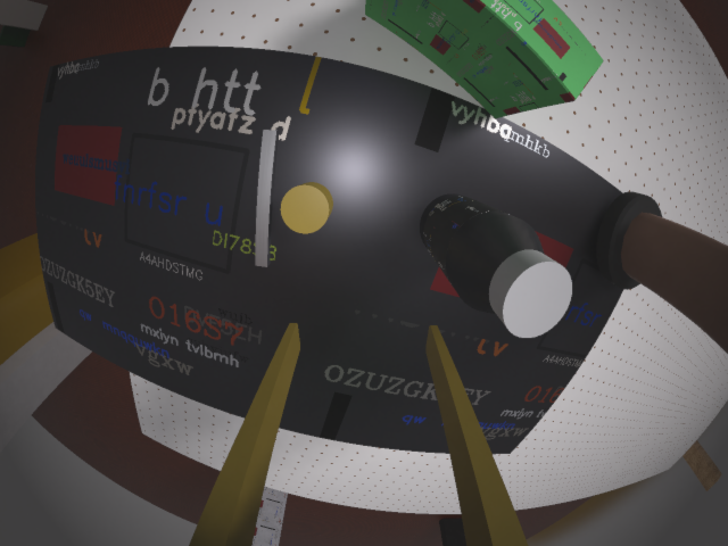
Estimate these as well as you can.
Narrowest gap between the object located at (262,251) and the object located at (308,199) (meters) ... 0.012
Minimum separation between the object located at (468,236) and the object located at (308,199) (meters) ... 0.059
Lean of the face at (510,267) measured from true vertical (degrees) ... 0
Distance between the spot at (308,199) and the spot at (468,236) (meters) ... 0.093
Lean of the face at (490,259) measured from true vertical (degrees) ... 24
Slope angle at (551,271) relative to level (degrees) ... 0
